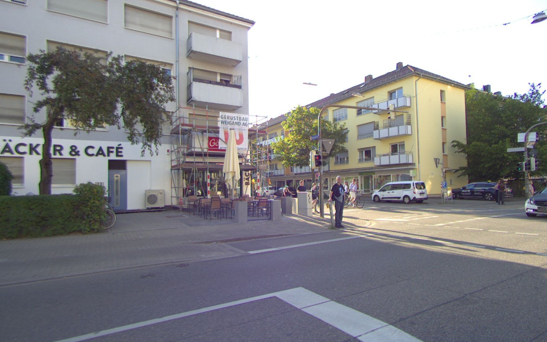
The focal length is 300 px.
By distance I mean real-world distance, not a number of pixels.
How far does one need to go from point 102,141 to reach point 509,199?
27.9 metres

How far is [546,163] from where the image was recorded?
26.5 m

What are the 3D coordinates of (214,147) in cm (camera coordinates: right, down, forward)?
(-349, -134, 1776)

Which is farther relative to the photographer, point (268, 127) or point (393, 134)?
point (268, 127)

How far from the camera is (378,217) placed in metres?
13.7

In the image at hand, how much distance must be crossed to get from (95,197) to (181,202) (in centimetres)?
765

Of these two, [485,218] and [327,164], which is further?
[327,164]

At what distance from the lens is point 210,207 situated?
12647 mm

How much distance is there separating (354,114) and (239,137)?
23.2 metres

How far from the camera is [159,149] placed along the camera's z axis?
17341 millimetres

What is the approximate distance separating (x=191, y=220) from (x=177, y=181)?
648cm

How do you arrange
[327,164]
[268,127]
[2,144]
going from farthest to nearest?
[268,127]
[327,164]
[2,144]

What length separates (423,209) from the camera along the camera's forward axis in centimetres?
1579

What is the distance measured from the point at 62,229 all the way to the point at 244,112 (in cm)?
1323

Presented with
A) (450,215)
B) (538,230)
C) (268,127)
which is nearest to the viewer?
(538,230)

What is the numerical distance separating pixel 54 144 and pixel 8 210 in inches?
295

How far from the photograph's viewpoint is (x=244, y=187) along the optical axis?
20.1 m

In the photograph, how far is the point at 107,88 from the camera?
8302mm

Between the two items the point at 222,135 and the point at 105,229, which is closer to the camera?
the point at 105,229

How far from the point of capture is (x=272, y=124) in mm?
53727

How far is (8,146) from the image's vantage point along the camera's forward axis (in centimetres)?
1387

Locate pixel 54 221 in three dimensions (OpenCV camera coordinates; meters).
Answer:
(-6.51, 1.44, 8.86)

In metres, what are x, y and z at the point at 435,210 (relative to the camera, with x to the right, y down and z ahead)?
(8.16, 1.93, 15.17)
